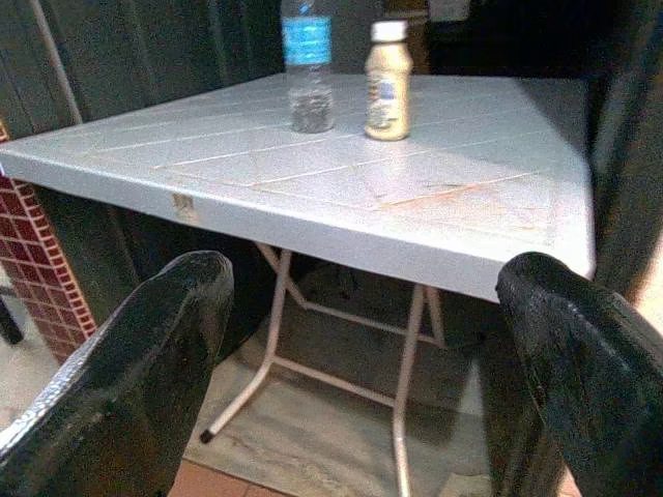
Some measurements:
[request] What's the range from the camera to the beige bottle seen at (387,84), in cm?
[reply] 48.9 cm.
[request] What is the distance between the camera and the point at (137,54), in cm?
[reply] 75.5 cm.
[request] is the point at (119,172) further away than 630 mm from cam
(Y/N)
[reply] N.
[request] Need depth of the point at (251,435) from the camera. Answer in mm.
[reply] 976 mm.
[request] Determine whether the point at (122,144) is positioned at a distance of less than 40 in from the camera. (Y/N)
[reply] Y.
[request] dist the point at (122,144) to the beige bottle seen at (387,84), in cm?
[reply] 33.9 cm.
